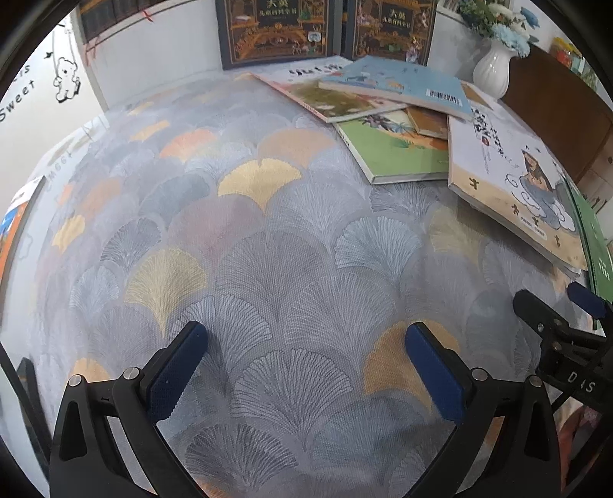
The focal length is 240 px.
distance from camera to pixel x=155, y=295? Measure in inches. 4.5 in
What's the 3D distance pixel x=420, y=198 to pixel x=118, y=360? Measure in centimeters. 22.1 cm
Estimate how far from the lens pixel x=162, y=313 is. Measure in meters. 0.109 m
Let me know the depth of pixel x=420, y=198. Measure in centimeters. 14.8 cm
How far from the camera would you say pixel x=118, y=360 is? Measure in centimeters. 9.3 cm
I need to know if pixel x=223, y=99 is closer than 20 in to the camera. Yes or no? yes
